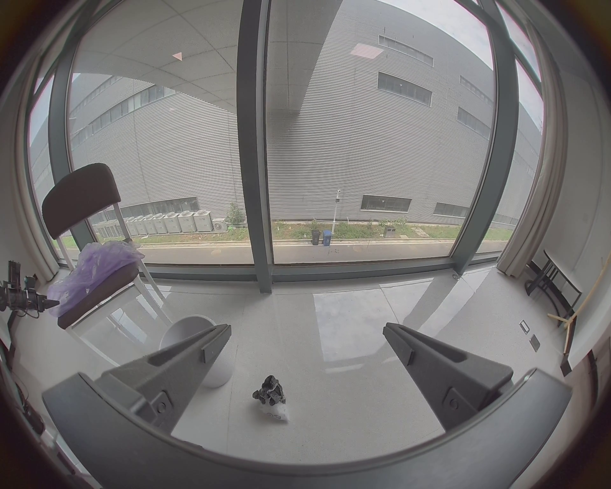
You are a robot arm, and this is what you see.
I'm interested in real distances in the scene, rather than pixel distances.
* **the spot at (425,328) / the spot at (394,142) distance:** 37 inches
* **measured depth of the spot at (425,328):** 27 inches
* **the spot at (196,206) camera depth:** 30 inches
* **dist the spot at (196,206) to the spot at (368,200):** 35 inches
